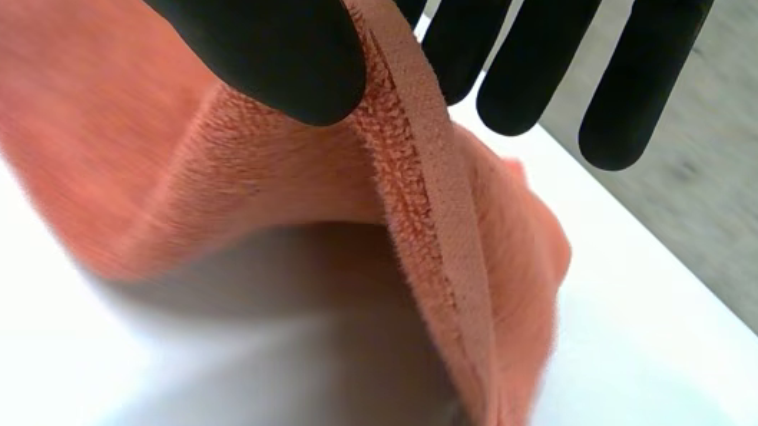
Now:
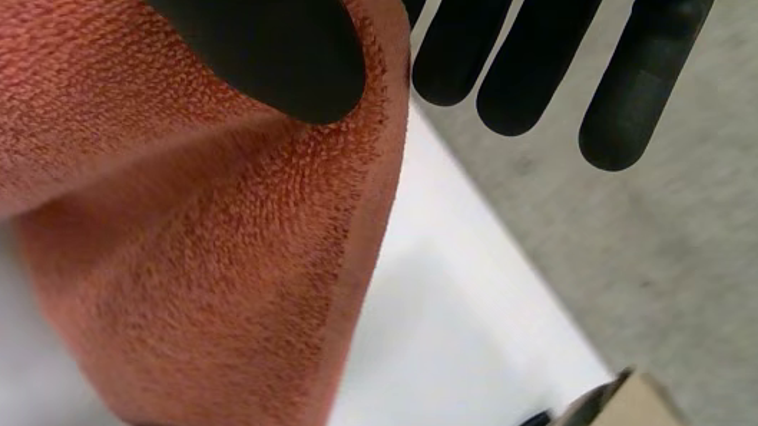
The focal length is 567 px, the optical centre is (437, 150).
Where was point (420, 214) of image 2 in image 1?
[573, 240]
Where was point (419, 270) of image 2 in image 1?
[590, 310]
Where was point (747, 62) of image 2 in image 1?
out of view
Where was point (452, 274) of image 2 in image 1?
[631, 313]
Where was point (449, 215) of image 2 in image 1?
[607, 241]
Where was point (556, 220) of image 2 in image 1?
[743, 233]
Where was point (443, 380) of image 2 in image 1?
out of view
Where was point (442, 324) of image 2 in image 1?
[638, 381]
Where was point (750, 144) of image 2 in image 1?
out of view
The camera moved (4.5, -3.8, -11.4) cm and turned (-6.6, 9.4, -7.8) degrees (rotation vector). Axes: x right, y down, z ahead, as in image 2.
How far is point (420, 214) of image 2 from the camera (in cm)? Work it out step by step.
Match in image 1: (573, 240)
Lens distortion: small
Without the rotation = (573, 240) rotated by (6.6, -9.4, 7.8) degrees = (468, 183)
Shift in x = 468 - 420 = 48 px
Pixels from centre = 468 - 437 = 31 px
Depth = (focal length * move right - pixels from centre * move ahead) / shift = (567 * 4.5 - 31 * (-11.4)) / 48 = (2551.5 - (-353.4)) / 48 = 2904.9 / 48 = 60.5 cm
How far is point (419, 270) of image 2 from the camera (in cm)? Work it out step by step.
Match in image 1: (590, 310)
Lens distortion: small
Without the rotation = (590, 310) rotated by (6.6, -9.4, 7.8) degrees = (474, 250)
Shift in x = 474 - 419 = 55 px
Pixels from centre = 474 - 437 = 37 px
Depth = (focal length * move right - pixels from centre * move ahead) / shift = (567 * 4.5 - 37 * (-11.4)) / 55 = (2551.5 - (-421.8)) / 55 = 2973.3 / 55 = 54.1 cm
